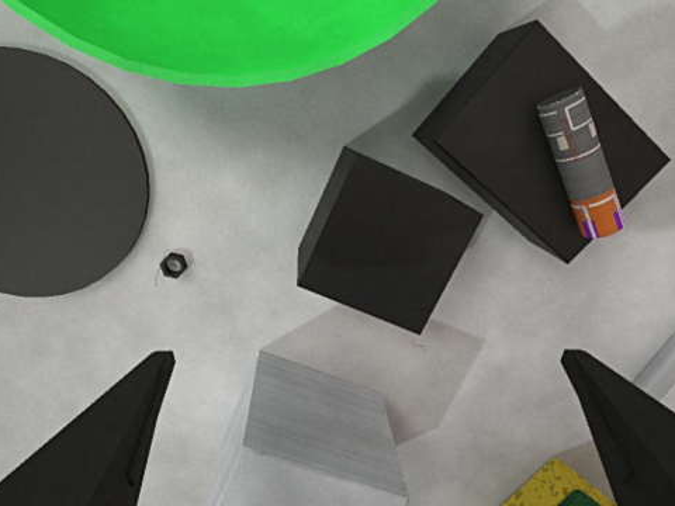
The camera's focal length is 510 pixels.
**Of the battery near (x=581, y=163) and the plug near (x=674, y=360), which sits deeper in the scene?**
The plug, by depth.

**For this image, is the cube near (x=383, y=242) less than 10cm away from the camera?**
No.

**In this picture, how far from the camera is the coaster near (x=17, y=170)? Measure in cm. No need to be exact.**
The coaster near (x=17, y=170) sits about 20cm away.

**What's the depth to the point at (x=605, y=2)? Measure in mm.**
Roughly 202mm from the viewpoint.

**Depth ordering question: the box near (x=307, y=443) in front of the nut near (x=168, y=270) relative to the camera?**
Yes.

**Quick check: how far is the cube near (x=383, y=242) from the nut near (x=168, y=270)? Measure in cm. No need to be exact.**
~10cm

